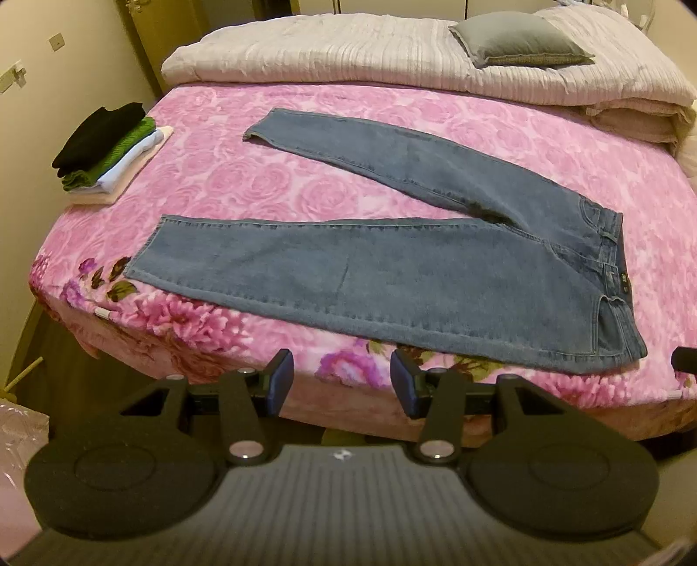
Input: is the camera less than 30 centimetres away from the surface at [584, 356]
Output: no
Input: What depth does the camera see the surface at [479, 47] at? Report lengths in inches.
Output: I'd say 27.8 inches.
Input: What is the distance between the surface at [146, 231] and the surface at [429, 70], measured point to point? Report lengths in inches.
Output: The distance is about 33.0 inches.
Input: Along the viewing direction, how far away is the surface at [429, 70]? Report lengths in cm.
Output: It's about 74.9 centimetres away.
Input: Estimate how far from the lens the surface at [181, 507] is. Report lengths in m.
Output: 0.043 metres, roughly.
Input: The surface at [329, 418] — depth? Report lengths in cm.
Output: The surface at [329, 418] sits about 53.2 centimetres away.
